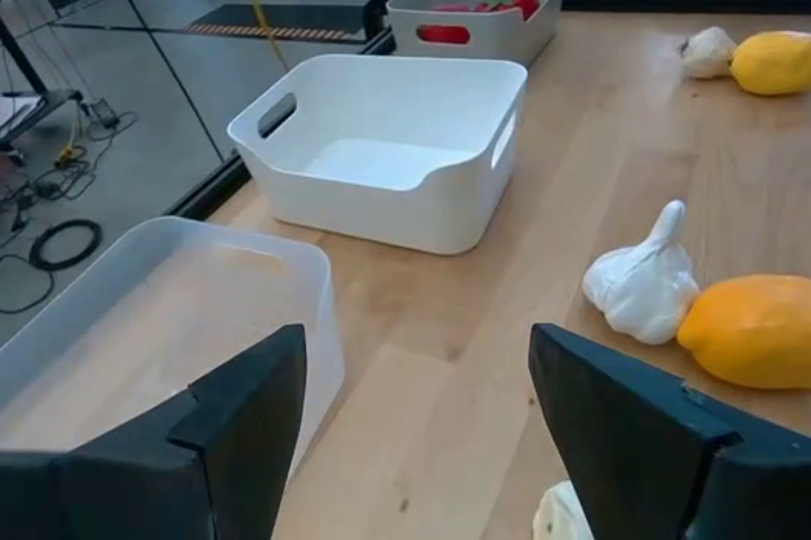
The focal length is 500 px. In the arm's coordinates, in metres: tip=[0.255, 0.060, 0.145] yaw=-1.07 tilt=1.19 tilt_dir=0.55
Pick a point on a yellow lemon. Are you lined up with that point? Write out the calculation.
Yellow lemon: pixel (770, 331)
Spot straight below the gripper: below the picture
Gap right in the picture: about 0.155 m
Gap up in the picture: about 0.077 m
Picture right, in the arm's axes = (cos(yaw), sin(yaw)) = (cos(-1.07), sin(-1.07)) = (0.480, -0.877)
Picture up, in the arm's axes = (-sin(yaw), cos(yaw)) = (0.877, 0.480)
Move = gap right * picture right + gap up * picture up = 0.155 * (0.480, -0.877) + 0.077 * (0.877, 0.480) = (0.142, -0.099) m
Target = tip + move = (0.255, 0.060) + (0.142, -0.099) = (0.397, -0.039) m
Distance to move = sqrt(0.142^2 + (-0.099)^2) = 0.173 m
Lined up (within 0.02 m)? 0.173 >= 0.02, so no
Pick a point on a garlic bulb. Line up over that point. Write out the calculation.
Garlic bulb: pixel (639, 283)
Spot straight below the gripper: below the picture
Gap right in the picture: about 0.115 m
Gap up in the picture: about 0.119 m
Picture right, in the arm's axes = (cos(yaw), sin(yaw)) = (cos(-1.07), sin(-1.07)) = (0.480, -0.877)
Picture up, in the arm's axes = (-sin(yaw), cos(yaw)) = (0.877, 0.480)
Move = gap right * picture right + gap up * picture up = 0.115 * (0.480, -0.877) + 0.119 * (0.877, 0.480) = (0.160, -0.044) m
Target = tip + move = (0.255, 0.060) + (0.160, -0.044) = (0.415, 0.016) m
Distance to move = sqrt(0.160^2 + (-0.044)^2) = 0.166 m
Lined up to begin with (within 0.02 m)? 0.166 >= 0.02, so no
